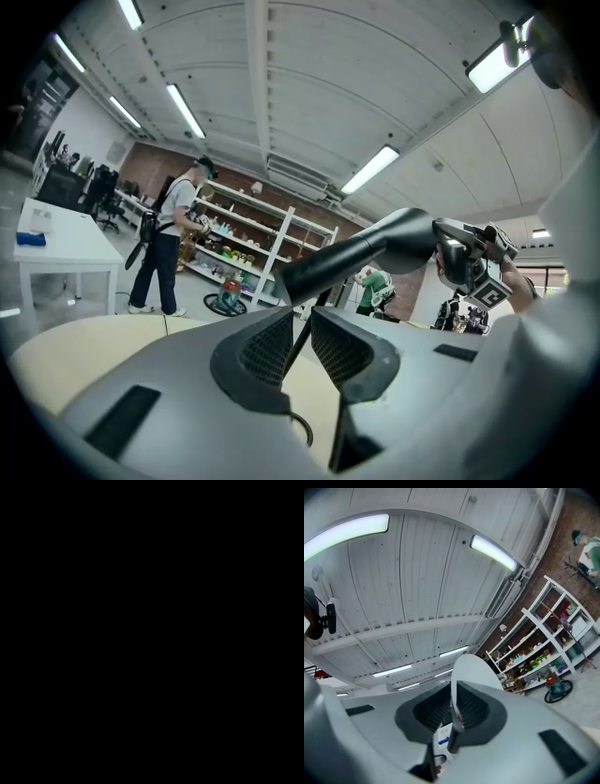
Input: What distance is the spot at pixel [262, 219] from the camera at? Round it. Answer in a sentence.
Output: From the lens, the spot at pixel [262, 219] is about 3.1 metres away.
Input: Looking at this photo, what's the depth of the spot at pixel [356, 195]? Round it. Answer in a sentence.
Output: The spot at pixel [356, 195] has a depth from the camera of 2.6 metres.
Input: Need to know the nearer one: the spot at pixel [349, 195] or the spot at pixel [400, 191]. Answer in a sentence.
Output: In this photo, of the spot at pixel [349, 195] and the spot at pixel [400, 191], the one closer to the camera is the spot at pixel [400, 191].
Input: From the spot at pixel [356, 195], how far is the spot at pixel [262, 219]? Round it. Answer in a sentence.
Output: The spot at pixel [356, 195] and the spot at pixel [262, 219] are 2.0 metres apart.
